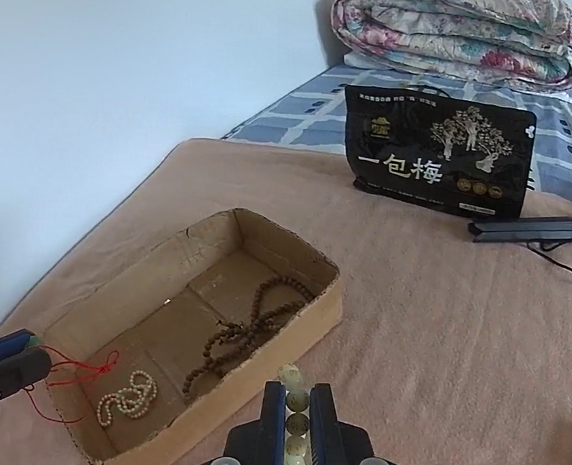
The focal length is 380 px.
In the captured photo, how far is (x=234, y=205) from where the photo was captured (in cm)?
53.9

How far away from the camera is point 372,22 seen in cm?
98.5

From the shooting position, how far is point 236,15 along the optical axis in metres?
0.744

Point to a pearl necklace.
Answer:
(129, 401)

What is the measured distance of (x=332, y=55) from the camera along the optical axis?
1.165 m

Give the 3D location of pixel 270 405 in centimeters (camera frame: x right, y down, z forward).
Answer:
(-0.4, 4.8, 10.0)

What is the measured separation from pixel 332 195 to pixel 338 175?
0.053m

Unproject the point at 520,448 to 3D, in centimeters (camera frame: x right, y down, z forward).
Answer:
(18.7, 16.2, 22.4)

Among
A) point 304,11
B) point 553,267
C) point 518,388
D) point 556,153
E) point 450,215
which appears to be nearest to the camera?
point 518,388

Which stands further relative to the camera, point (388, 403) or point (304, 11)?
point (304, 11)

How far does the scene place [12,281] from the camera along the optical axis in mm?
451

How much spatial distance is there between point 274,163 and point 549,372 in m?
0.487

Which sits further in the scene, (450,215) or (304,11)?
(304,11)

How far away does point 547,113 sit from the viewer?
76.4 centimetres

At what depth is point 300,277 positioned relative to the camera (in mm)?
384

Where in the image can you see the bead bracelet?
[295, 420]

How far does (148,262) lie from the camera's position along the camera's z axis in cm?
38.1

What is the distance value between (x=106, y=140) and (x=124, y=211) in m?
0.123

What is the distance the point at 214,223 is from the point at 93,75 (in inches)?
13.25
